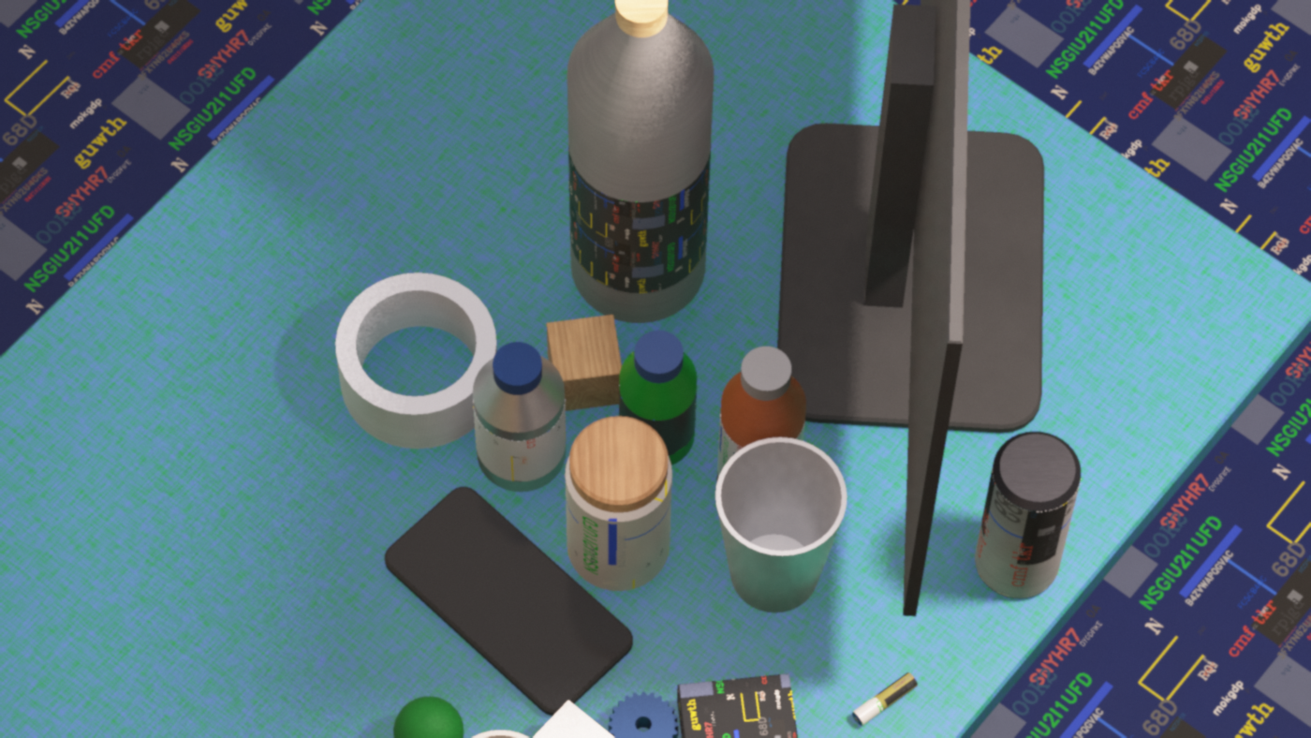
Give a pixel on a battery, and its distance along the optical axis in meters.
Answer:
(885,699), 2.358 meters

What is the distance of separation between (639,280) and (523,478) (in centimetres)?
14.6

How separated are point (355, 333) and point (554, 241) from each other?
163 millimetres

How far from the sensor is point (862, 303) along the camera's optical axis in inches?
97.89

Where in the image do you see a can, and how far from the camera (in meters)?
(1027, 514), 2.291 meters

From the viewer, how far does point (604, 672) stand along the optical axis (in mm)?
2369

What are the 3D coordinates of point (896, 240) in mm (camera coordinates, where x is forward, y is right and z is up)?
(2408, 151, 80)

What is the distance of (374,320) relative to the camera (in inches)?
96.61

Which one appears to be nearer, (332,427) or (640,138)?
(640,138)

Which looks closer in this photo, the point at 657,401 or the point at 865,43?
the point at 657,401

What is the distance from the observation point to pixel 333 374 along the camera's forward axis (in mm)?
2470

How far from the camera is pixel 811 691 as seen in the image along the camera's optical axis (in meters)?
2.371

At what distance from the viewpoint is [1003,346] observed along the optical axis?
8.113ft

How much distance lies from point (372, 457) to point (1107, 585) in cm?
104.4

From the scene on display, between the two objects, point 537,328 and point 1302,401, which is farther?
point 1302,401

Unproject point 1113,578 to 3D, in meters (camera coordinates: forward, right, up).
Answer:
(3.313, 0.394, -0.180)

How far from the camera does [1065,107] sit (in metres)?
3.533

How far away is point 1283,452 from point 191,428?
124.8 centimetres

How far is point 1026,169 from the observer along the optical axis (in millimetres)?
2535
